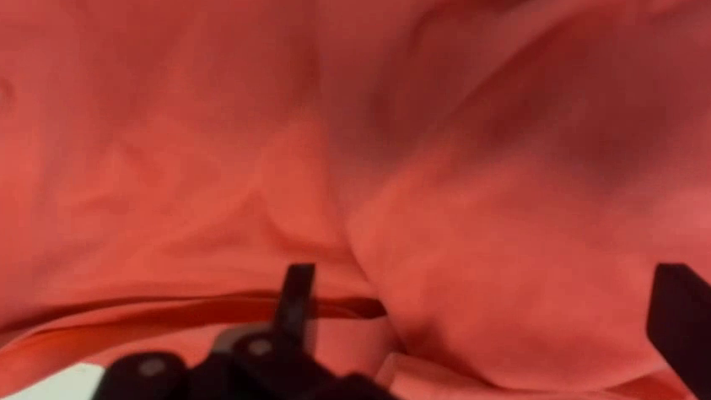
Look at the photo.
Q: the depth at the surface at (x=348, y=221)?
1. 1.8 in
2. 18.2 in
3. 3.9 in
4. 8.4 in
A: 4
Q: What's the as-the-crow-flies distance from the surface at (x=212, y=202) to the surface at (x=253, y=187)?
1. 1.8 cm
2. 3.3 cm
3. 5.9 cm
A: 1
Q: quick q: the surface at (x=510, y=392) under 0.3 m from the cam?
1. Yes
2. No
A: 1
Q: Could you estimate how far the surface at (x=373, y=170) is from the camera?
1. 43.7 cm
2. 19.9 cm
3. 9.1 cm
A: 2
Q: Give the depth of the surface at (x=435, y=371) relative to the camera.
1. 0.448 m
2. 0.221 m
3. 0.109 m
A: 2
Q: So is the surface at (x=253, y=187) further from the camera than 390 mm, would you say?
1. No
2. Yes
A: 1
